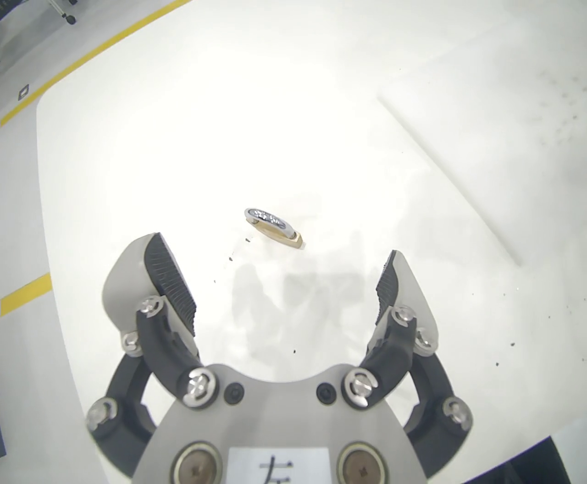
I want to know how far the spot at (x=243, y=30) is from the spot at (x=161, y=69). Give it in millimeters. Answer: 108 mm.
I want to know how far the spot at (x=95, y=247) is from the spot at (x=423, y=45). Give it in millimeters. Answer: 407 mm.
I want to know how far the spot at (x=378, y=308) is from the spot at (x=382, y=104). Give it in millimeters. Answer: 190 mm.
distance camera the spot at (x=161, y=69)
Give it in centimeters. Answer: 25.1 cm.
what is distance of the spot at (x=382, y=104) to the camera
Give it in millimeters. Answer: 205 mm.
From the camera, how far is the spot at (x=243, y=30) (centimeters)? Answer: 24.2 cm.
